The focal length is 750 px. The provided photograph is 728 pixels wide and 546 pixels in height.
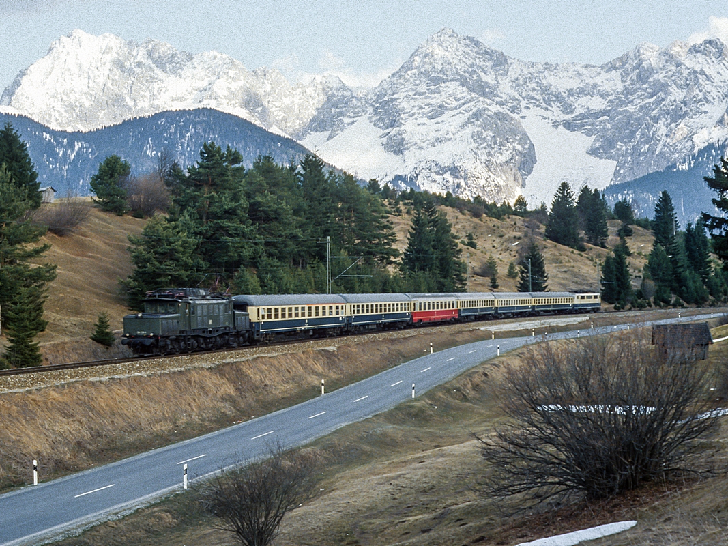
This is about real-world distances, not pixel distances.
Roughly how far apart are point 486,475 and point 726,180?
74.2ft

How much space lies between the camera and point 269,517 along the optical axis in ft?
67.1

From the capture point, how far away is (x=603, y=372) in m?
18.1

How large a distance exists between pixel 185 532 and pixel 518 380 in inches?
479

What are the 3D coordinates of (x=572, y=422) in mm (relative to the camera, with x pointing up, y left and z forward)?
(-3453, -4813, 17198)

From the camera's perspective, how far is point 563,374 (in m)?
19.4

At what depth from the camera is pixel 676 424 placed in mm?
17807

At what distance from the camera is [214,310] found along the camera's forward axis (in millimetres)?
46264

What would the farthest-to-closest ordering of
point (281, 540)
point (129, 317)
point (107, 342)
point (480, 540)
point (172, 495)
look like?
1. point (107, 342)
2. point (129, 317)
3. point (172, 495)
4. point (281, 540)
5. point (480, 540)

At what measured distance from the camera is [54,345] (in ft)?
166

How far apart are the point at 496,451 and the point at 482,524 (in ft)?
5.97

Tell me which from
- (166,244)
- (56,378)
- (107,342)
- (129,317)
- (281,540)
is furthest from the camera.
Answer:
(166,244)

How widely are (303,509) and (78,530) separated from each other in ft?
22.9

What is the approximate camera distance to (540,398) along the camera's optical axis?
60.9 ft

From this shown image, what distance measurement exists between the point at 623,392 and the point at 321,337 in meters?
42.4

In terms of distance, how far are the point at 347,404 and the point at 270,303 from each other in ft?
39.8

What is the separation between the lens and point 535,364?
20.7 m

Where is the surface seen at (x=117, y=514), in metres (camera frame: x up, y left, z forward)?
(-7.67, 7.83, 23.92)

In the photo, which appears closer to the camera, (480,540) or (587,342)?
(480,540)

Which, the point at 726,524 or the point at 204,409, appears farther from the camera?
the point at 204,409

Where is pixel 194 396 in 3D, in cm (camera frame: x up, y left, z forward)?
(-646, 882, 3926)

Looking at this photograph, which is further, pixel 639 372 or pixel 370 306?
pixel 370 306

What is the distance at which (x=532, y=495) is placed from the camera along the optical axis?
1919 centimetres
